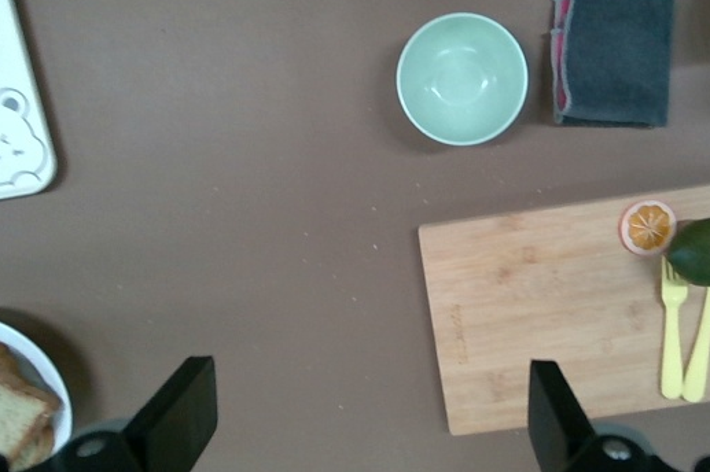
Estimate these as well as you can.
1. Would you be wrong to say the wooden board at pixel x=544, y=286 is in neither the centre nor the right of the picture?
Yes
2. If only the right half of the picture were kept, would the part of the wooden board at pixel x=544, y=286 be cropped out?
No
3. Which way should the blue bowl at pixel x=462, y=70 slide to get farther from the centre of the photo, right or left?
Right
